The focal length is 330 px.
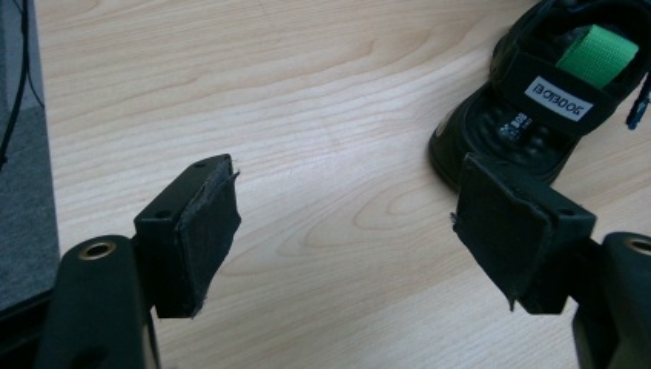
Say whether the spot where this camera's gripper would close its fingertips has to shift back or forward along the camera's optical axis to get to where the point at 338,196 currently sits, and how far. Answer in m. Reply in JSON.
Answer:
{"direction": "forward", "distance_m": 0.087}

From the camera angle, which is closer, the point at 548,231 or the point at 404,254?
the point at 548,231

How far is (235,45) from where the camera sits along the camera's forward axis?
0.778ft

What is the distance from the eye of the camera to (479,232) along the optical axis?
95mm

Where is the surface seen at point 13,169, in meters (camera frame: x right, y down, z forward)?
(-0.796, -0.038, 0.842)

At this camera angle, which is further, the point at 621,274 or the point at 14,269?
the point at 14,269

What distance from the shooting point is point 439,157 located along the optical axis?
7.78 inches

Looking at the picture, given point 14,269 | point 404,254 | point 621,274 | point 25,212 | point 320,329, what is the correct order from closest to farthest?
point 621,274 → point 320,329 → point 404,254 → point 14,269 → point 25,212

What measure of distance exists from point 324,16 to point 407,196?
160mm

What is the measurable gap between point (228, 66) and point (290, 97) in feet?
0.16

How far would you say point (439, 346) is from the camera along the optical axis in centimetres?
16.4

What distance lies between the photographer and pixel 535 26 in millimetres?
174

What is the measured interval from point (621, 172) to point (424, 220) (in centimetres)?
15.0

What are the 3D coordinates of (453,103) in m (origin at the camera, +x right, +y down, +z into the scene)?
(0.091, -0.057, 0.236)

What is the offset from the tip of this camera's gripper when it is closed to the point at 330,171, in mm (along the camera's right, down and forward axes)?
(-2, -3, 93)

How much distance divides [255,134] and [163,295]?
14.2cm

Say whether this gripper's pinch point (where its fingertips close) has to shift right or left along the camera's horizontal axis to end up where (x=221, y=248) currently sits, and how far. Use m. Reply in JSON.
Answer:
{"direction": "left", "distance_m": 0.034}

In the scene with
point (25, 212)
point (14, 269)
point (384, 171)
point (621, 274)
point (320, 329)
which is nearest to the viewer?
point (621, 274)

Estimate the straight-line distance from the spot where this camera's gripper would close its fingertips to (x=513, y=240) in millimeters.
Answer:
52

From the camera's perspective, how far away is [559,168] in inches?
7.27

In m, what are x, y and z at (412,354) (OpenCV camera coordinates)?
(0.042, 0.083, 0.162)

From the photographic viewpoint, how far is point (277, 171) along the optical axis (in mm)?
197

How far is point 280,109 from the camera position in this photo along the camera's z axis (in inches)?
8.52

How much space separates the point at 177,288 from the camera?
0.08m

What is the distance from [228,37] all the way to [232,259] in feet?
0.53

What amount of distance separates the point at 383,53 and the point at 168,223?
22.3cm

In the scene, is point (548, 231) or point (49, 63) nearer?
point (548, 231)
